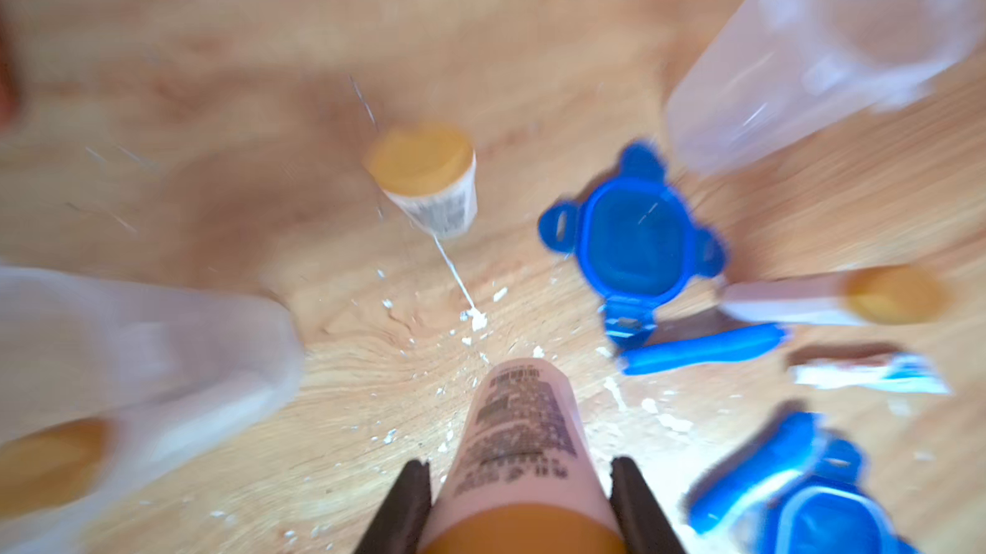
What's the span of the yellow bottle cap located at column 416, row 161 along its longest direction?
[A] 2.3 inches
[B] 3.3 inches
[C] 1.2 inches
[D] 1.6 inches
D
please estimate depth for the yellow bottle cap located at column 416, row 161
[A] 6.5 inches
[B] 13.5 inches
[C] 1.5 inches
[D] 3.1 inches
A
